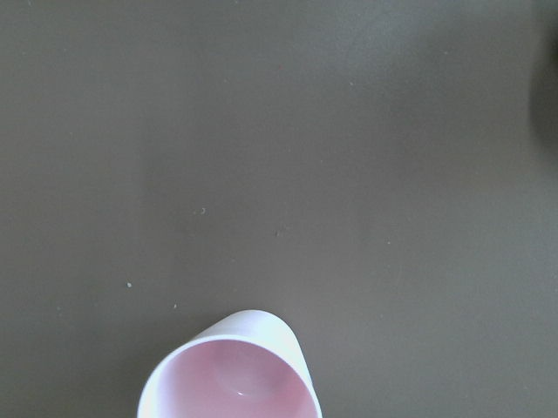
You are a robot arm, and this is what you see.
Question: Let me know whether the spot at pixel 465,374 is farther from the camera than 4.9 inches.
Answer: yes

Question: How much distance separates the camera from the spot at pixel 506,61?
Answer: The distance between the lens and the spot at pixel 506,61 is 9.4 inches.

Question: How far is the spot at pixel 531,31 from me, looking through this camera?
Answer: The spot at pixel 531,31 appears at a camera distance of 9.4 inches.

